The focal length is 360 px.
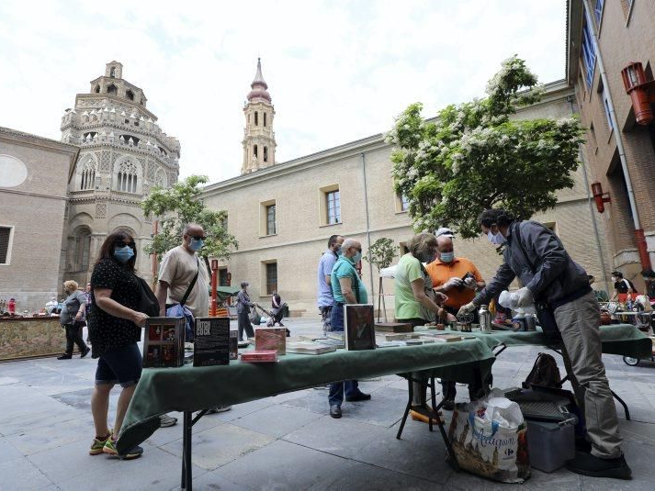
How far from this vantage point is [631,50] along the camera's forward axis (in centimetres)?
845

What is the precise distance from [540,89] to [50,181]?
2759 centimetres

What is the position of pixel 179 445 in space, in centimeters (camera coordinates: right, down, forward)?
(-117, 158, 282)

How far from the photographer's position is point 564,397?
9.25 feet

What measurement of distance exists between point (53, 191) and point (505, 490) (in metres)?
29.1

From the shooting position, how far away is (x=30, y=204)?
2255cm

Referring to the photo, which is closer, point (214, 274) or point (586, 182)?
point (586, 182)

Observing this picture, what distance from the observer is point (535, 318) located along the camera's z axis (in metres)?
3.36

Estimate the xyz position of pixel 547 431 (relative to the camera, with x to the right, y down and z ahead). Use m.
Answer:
(1.41, 1.20, 2.40)

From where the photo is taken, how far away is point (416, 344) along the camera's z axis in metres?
2.26

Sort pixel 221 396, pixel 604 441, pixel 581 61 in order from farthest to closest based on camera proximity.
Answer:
1. pixel 581 61
2. pixel 604 441
3. pixel 221 396

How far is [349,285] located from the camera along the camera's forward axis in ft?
12.3

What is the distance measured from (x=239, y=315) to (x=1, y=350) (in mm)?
4822

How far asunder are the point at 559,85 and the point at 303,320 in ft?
48.5

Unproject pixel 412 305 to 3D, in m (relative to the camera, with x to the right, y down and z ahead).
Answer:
(0.84, 0.59, 3.65)

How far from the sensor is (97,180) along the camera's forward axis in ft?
114

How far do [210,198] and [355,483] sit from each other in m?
24.8

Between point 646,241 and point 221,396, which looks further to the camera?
point 646,241

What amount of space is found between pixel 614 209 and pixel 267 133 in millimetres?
35911

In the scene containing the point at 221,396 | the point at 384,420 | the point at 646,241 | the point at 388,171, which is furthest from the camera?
the point at 388,171

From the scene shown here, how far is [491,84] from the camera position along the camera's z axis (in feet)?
33.6

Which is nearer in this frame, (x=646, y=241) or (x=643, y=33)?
(x=643, y=33)

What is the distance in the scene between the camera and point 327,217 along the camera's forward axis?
20.9m
